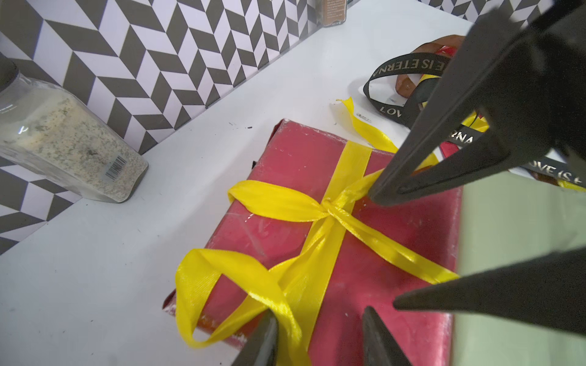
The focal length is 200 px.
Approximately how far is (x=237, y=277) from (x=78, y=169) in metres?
0.18

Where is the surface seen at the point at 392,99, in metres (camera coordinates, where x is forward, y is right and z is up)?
(0.277, 0.118, 0.115)

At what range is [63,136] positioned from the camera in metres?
0.15

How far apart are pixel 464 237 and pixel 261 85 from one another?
0.955 ft

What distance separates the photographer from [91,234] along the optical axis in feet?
0.65

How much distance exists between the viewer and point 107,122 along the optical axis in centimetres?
21.1

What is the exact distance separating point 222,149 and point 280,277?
0.19 m

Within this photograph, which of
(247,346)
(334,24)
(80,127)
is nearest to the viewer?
(247,346)

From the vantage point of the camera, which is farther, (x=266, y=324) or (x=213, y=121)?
(x=213, y=121)

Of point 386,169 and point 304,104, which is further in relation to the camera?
point 304,104

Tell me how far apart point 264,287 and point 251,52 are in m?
0.32

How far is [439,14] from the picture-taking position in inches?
15.18

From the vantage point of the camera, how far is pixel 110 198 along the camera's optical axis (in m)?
0.20

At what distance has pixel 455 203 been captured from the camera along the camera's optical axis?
124mm

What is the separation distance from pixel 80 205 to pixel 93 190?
0.05 metres

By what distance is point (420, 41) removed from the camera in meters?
0.34

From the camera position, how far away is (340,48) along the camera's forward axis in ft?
1.10

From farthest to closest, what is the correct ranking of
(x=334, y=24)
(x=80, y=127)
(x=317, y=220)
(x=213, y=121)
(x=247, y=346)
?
(x=334, y=24)
(x=213, y=121)
(x=80, y=127)
(x=317, y=220)
(x=247, y=346)

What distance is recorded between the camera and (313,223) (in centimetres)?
11.7

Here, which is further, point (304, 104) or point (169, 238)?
point (304, 104)

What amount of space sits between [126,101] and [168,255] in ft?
0.54

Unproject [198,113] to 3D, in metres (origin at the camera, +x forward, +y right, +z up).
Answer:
(0.287, -0.150, 0.101)

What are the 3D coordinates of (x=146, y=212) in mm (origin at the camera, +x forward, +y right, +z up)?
(208, -161, -20)
